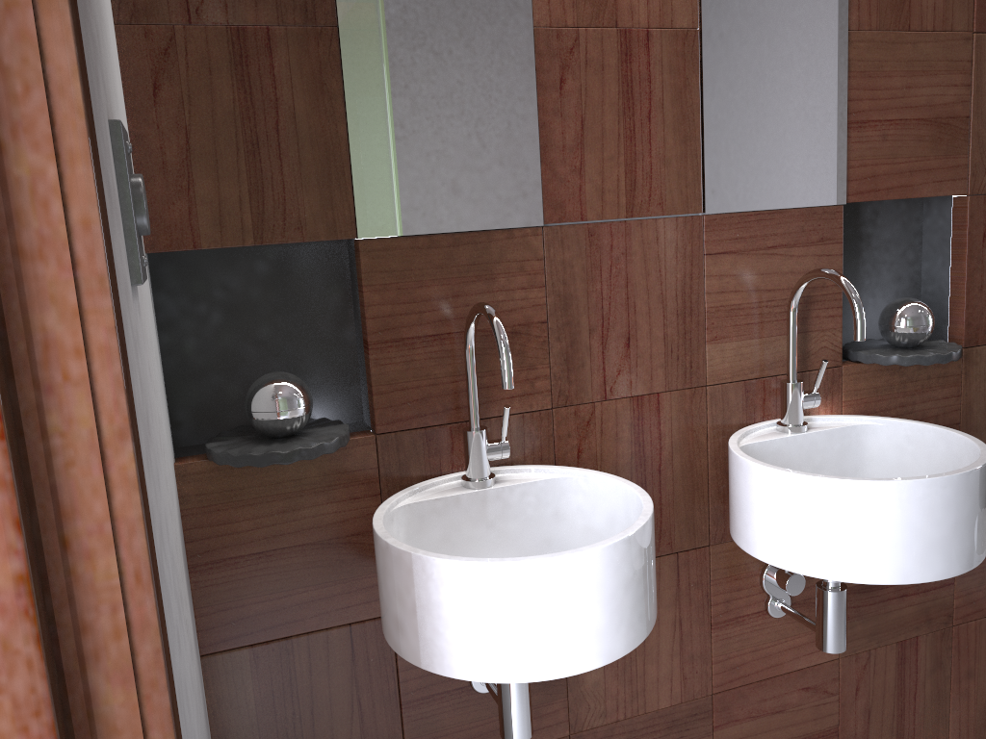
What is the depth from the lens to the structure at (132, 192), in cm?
90.2
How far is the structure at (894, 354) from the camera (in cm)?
175.4
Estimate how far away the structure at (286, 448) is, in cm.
135.0
